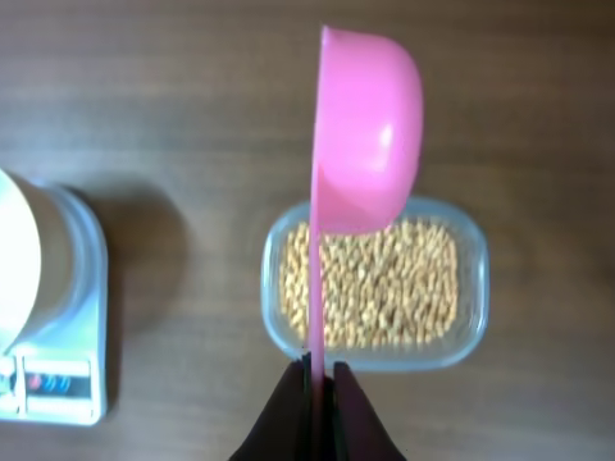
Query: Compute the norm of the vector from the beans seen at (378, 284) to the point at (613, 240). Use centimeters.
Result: 20.7 centimetres
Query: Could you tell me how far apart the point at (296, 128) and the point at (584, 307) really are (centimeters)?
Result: 29.4 centimetres
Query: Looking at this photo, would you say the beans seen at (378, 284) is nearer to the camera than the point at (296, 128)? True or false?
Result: True
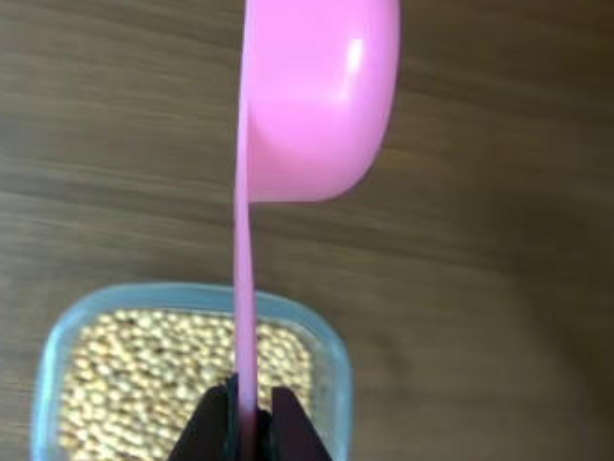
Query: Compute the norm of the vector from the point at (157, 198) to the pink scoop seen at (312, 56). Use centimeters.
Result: 30.3 centimetres
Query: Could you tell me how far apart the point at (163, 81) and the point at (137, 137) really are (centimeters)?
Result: 4.4 centimetres
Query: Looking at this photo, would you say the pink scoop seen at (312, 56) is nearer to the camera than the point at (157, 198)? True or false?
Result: True
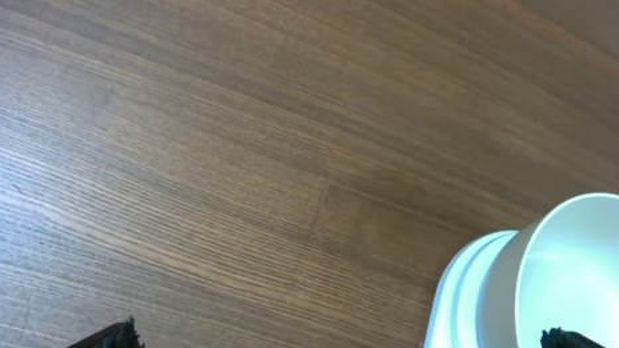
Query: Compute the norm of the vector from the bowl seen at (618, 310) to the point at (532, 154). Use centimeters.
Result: 15.4 centimetres
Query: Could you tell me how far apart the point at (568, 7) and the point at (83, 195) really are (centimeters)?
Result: 48.4 centimetres
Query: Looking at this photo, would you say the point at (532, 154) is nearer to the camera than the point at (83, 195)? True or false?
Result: False
